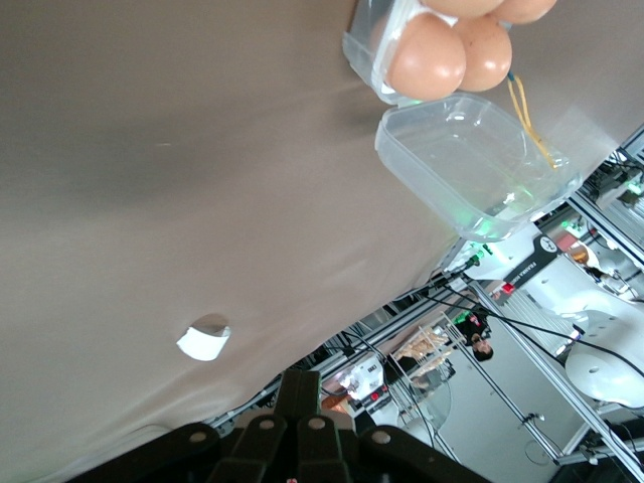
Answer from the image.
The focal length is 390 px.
The egg at column 426, row 70 is roughly 4cm across.
In camera coordinates, the egg at column 426, row 70 has a depth of 20cm.
